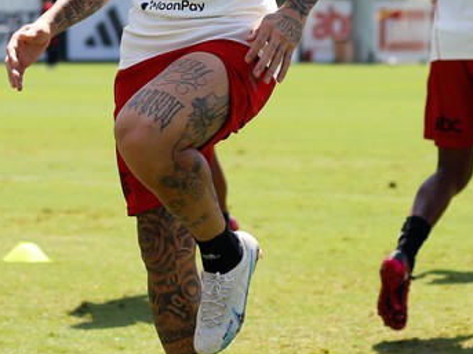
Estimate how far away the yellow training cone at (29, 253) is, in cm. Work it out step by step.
Edge pixels: (2, 258), (50, 258)
Physical span ≈ 25.9 cm
Apparent span = 50 - 2 = 48 px
Focal length ≈ 3300 px
Depth = focal length * physical span / apparent span = 3300 * 25.9 / 48 = 1780.6 cm
